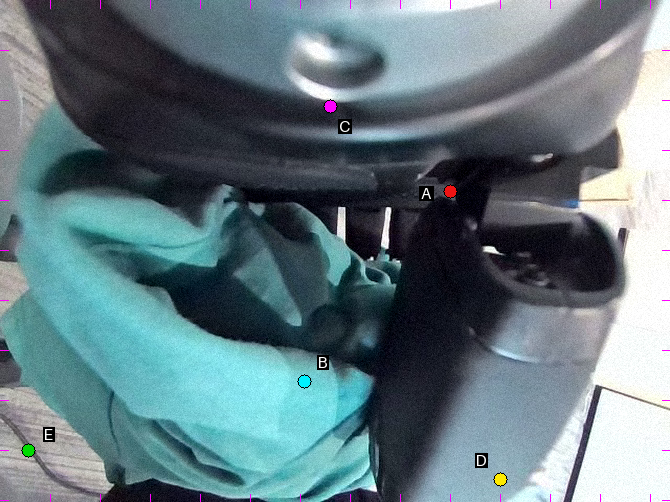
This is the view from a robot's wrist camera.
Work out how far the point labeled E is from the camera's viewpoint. 522 mm
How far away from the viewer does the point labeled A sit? 70 mm
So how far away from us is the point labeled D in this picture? 62 mm
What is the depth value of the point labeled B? 68 mm
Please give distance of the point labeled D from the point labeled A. 60 mm
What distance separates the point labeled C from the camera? 45 mm
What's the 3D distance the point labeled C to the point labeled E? 803 mm
